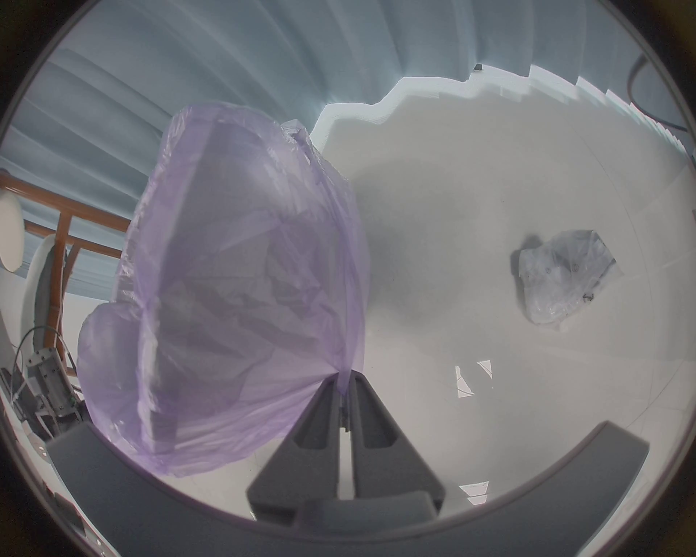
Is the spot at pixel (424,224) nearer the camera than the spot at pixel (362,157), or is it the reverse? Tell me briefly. Should be the spot at pixel (424,224).
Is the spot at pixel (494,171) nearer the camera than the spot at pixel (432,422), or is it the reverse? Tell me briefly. Should be the spot at pixel (432,422).
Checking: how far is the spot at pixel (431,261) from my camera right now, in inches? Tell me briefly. Roughly 9.5 in from the viewpoint.
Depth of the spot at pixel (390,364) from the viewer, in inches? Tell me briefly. It's about 9.2 in away.
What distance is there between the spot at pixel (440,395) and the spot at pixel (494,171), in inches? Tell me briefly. Estimated: 13.4 in.
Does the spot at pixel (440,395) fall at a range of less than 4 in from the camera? nope
